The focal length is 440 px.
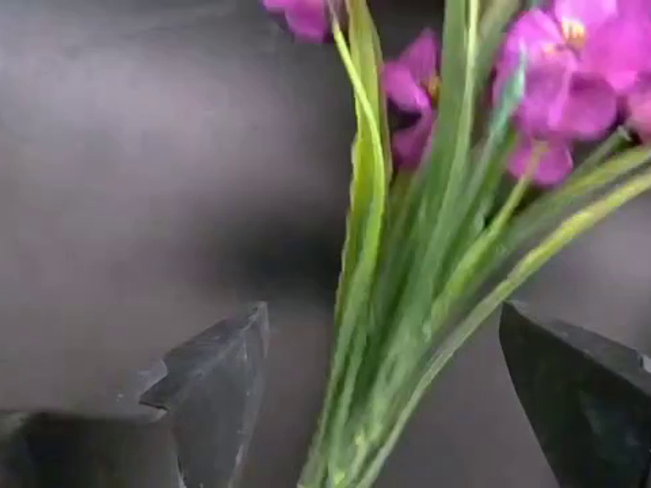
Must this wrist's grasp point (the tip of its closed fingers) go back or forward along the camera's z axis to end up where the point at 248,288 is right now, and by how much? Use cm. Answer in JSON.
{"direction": "forward", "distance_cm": 2.6}

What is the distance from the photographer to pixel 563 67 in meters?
0.105

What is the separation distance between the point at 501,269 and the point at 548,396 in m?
0.046

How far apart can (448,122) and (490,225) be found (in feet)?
0.098

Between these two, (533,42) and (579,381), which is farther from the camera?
(533,42)

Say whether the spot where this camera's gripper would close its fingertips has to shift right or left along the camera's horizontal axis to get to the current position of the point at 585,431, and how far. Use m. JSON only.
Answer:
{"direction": "right", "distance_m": 0.027}

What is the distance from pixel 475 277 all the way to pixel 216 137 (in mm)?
82

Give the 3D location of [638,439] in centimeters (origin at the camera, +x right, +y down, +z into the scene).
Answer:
(4.5, 2.8, 6.1)

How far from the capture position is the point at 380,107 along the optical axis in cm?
11.4

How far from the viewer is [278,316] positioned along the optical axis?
136 millimetres

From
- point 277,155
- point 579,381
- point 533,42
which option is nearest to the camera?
point 579,381

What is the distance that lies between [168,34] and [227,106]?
2.4 cm

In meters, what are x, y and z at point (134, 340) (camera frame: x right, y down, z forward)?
(-0.059, 0.030, 0.140)

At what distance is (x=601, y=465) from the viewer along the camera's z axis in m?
0.069

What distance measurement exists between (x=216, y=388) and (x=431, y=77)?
8.9 centimetres

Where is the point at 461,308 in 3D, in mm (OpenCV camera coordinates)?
(39, 18, 122)

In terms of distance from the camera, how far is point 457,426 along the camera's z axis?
0.463ft

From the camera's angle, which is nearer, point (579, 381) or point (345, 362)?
point (579, 381)

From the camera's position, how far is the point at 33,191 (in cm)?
13.1

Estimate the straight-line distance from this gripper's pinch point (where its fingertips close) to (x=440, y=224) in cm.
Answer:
2.6

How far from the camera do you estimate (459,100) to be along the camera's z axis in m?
0.107

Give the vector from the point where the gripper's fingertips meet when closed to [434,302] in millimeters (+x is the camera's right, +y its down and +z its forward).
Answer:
(12, -3, 8)

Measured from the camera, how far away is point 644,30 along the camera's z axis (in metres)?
0.104

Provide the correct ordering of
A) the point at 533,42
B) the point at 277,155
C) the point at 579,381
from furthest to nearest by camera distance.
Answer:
the point at 277,155 > the point at 533,42 > the point at 579,381

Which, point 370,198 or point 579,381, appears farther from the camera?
point 370,198

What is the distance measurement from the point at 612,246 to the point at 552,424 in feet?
0.228

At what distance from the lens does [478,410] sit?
139mm
